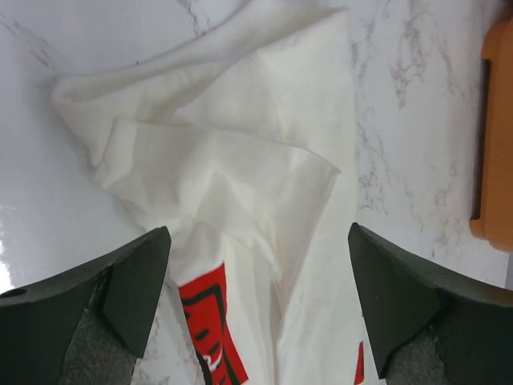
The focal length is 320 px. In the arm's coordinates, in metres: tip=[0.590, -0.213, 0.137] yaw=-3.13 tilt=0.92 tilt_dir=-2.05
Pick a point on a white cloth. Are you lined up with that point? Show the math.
White cloth: pixel (221, 139)
Going straight down, the gripper lands at: (187, 207)
Gap right in the picture ≈ 0.028 m
Gap up in the picture ≈ 0.051 m
Picture right, in the arm's axes = (cos(yaw), sin(yaw)) = (cos(-3.13), sin(-3.13)) = (-1.000, -0.012)
Picture up, in the arm's axes = (-sin(yaw), cos(yaw)) = (0.012, -1.000)
Move = gap right × picture right + gap up × picture up = 0.028 × (-1.000, -0.012) + 0.051 × (0.012, -1.000) = (-0.027, -0.051) m
New position = tip + move = (0.590, -0.213) + (-0.027, -0.051) = (0.563, -0.264) m
Length of the move = √((-0.027)² + (-0.051)²) = 0.058 m
Lined up (within 0.02 m)? 0.058 ≥ 0.02, so no
